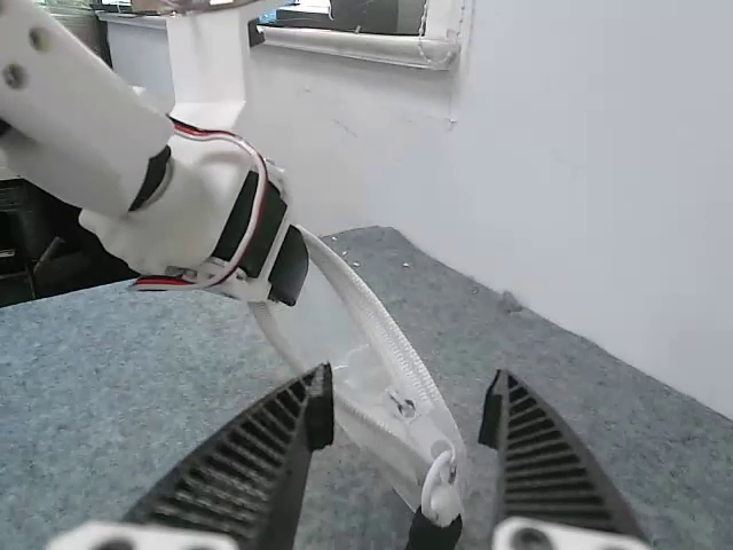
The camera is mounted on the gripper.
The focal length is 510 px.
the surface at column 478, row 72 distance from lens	63.7 centimetres
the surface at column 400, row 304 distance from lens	61.4 centimetres
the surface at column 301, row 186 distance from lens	105.3 centimetres
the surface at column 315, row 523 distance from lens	35.6 centimetres
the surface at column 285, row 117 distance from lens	104.7 centimetres
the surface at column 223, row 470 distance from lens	9.1 centimetres
